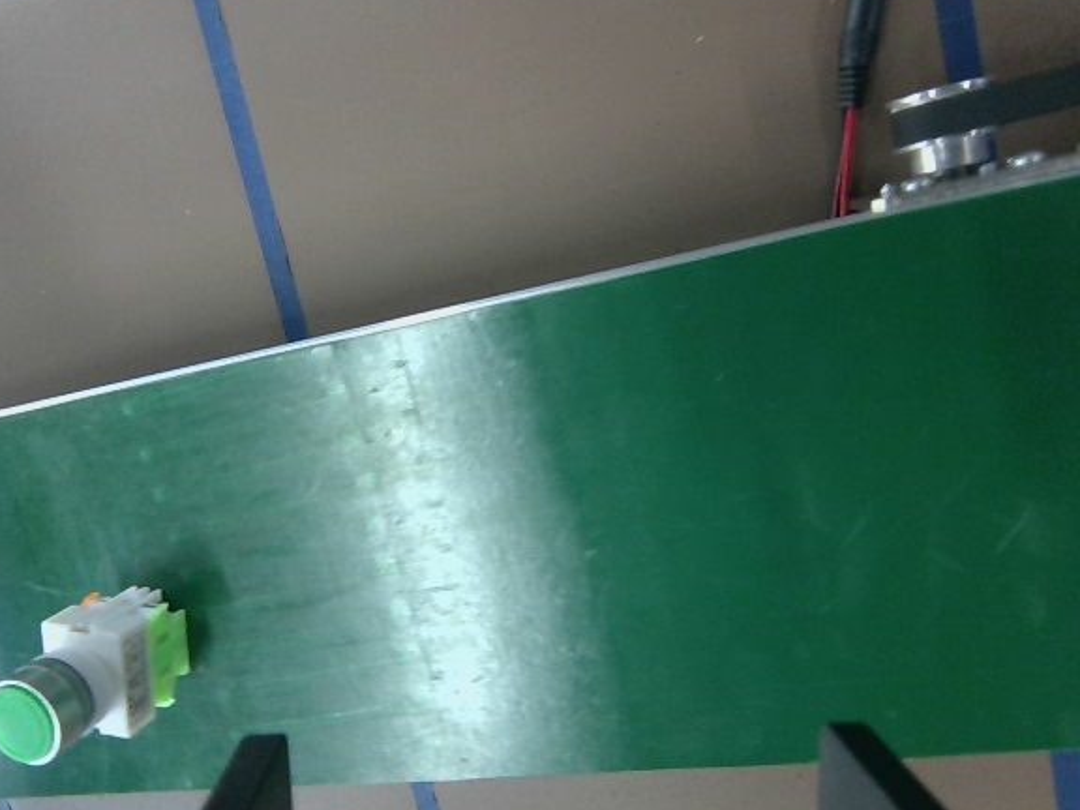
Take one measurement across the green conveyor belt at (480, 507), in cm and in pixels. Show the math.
Real span ≈ 14.6 cm
Endpoints: (470, 310), (495, 775)
Apparent span = sqrt((495 - 470)^2 + (775 - 310)^2) = 466 px
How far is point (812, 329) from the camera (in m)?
0.221
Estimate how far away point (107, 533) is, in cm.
29.8
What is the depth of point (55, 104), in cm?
34.4
